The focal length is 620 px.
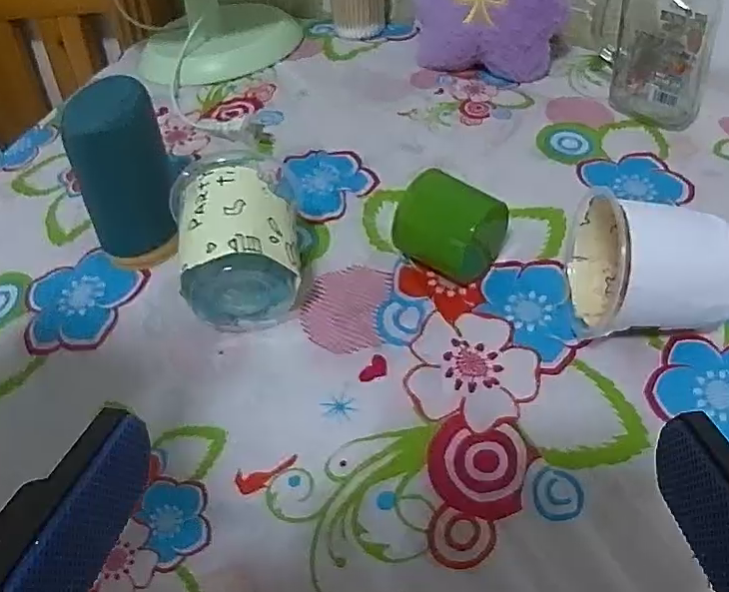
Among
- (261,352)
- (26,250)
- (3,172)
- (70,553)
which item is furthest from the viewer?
(3,172)

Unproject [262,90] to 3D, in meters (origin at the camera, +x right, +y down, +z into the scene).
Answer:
(-0.093, -0.182, 0.523)

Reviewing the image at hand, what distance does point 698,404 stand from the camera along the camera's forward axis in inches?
10.63

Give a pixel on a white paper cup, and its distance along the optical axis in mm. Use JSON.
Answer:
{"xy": [654, 270], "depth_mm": 260}

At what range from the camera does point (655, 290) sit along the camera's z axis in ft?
0.860

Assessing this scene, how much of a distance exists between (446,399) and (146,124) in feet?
0.710

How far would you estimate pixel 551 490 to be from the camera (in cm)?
25.1

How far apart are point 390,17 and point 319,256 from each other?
36.9 cm

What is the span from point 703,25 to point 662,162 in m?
0.110

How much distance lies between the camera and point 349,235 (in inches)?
14.82

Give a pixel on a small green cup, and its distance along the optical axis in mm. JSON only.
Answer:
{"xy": [448, 225], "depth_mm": 315}

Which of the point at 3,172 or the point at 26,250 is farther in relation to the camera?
the point at 3,172

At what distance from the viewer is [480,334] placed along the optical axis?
12.44 inches

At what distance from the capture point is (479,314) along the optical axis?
0.324 meters

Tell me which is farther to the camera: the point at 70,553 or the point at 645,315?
the point at 645,315

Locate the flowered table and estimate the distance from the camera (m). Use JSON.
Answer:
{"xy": [309, 389], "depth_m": 0.301}

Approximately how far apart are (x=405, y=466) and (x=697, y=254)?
0.170m

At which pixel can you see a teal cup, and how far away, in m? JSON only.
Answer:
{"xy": [116, 170], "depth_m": 0.323}

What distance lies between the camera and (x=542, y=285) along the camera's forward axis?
0.336 m

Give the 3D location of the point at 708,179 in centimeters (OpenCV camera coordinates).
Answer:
(25.1, -8.2, 39.3)

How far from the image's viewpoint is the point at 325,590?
0.230 m
